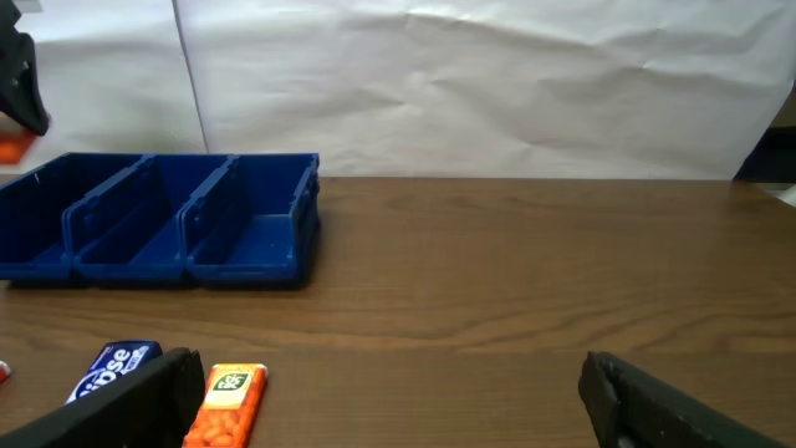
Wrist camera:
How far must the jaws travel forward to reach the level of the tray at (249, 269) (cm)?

Estimated 22.7 centimeters.

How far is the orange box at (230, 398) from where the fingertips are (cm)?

About 21.3 centimeters.

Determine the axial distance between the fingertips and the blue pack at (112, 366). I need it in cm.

12.1 centimeters in the pointing direction.

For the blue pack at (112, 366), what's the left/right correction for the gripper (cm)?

My estimate is 19.6 centimeters to the left.

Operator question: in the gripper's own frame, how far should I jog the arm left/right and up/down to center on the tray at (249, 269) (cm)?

To center the tray at (249, 269) on the tool axis, the gripper moves 13.5 centimeters to the left and 13.1 centimeters down.

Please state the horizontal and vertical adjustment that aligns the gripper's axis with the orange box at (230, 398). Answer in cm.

The gripper should go 11.0 centimeters to the left and 15.0 centimeters down.

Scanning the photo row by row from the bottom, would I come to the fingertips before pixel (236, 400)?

No.

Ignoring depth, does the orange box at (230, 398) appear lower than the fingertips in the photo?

Yes.

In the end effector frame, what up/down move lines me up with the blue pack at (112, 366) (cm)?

14.0 centimeters down in the tool frame.

